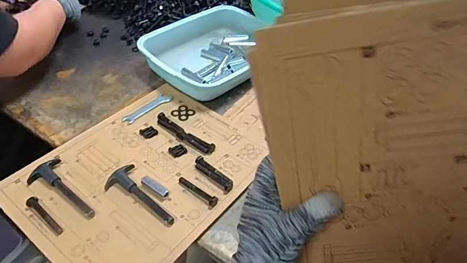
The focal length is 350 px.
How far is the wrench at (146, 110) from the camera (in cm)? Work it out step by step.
Opposite edges: (123, 121), (169, 95)
Physical size across the line of sight ≈ 10.5 cm
Apparent size = √((169 − 123)² + (121 − 95)²) = 53 px
Distance from the camera = focal length × physical size ÷ apparent size = 350 × 10.5 ÷ 53 = 69.3 cm
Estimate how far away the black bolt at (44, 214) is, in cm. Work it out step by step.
Opposite edges: (28, 198), (62, 232)
Physical size across the line of sight ≈ 6.9 cm
Apparent size = √((62 − 28)² + (232 − 198)²) = 48 px
Distance from the camera = focal length × physical size ÷ apparent size = 350 × 6.9 ÷ 48 = 50.3 cm
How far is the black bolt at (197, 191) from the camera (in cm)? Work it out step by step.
Opposite edges: (178, 180), (217, 203)
Physical size across the line of sight ≈ 7.1 cm
Apparent size = √((217 − 178)² + (203 − 180)²) = 45 px
Distance from the camera = focal length × physical size ÷ apparent size = 350 × 7.1 ÷ 45 = 55.2 cm
